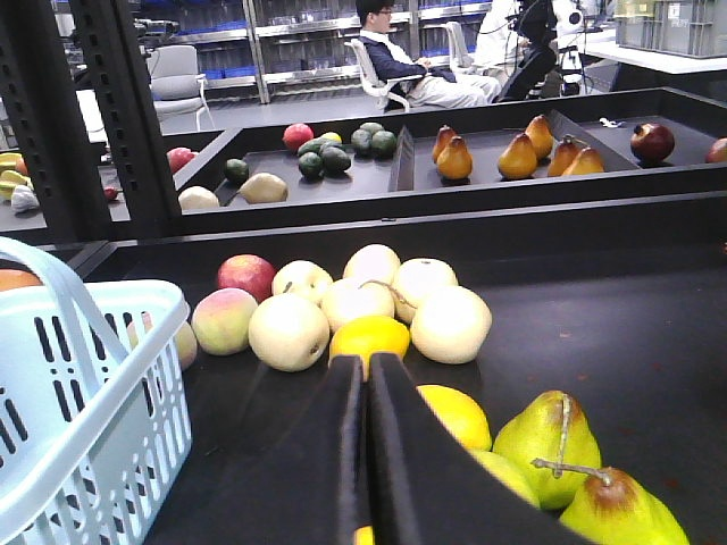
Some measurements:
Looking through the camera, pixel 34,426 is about 52.1 cm away.
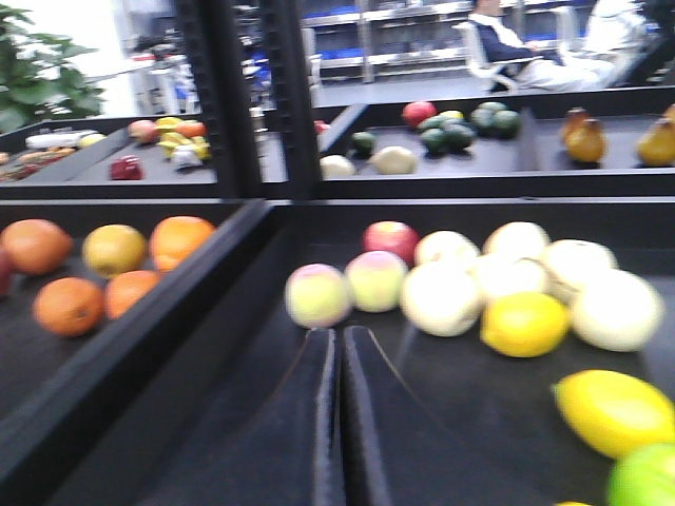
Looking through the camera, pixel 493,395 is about 49.7 cm away.
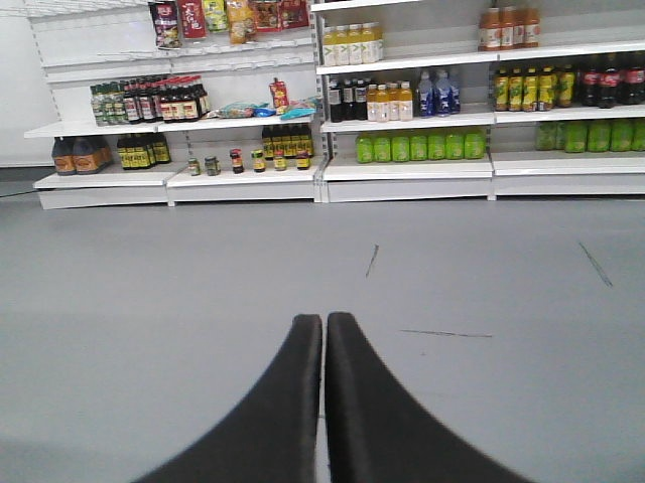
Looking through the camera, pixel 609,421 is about 122.3 cm away.
